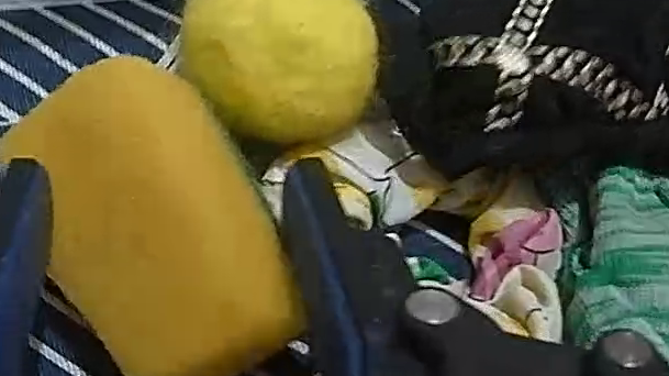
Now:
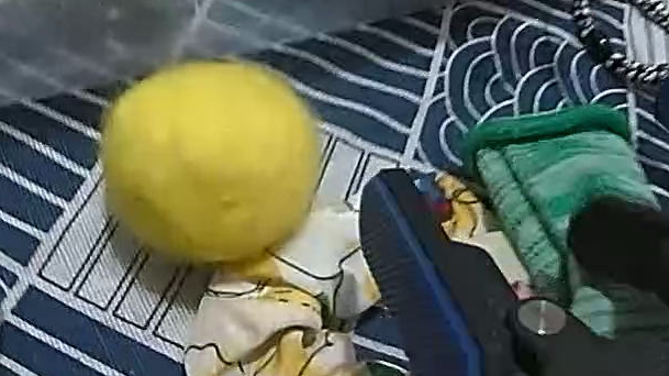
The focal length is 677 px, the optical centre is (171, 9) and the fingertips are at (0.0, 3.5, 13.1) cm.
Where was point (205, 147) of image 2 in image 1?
[288, 29]
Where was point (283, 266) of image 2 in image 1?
[341, 162]
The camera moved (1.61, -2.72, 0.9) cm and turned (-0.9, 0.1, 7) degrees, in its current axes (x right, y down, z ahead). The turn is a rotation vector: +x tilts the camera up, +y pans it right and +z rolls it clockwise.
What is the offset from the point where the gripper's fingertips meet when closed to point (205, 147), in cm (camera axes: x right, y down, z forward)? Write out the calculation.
Same point in image 1: (288, 29)
Lens distortion: small
With the camera's turn undone = (288, 29) rotated by (0.9, -0.1, -7) degrees = (288, 4)
Shift in y = 4 - 147 = -143 px
Pixels from centre = 4 - 9 = -5 px
Depth = (focal length · move down - pixels from centre · move ahead) / shift = (677 · (-2.72) - (-5) · 0.9) / (-143) = (-1841.44 - (-4.5)) / (-143) = -1836.94 / (-143) = 12.8 cm
Right of the camera = (x - centre x) · depth / focal length = (205 - 171) · 12.8 / 677 = 0.6 cm
Down from the camera = (y - centre y) · depth / focal length = (147 - 9) · 12.8 / 677 = 2.6 cm
Offset = (right, down, depth) - fingertips = (0.6, 2.6, 12.8) - (0.0, 3.5, 13.1) = (0.6, -0.9, -0.3) cm
Between the fingers? yes
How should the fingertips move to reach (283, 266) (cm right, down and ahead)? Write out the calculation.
Same point in image 1: (341, 162)
Lens distortion: too large to triangulate
Depth ≈ 13.5 cm
Right of the camera ≈ 2.4 cm
Down from the camera ≈ 5.5 cm
Offset = (right, down, depth) - fingertips = (2.4, 5.5, 13.5) - (0.0, 3.5, 13.1) = (2.4, 2.0, 0.4) cm
Between the fingers? no
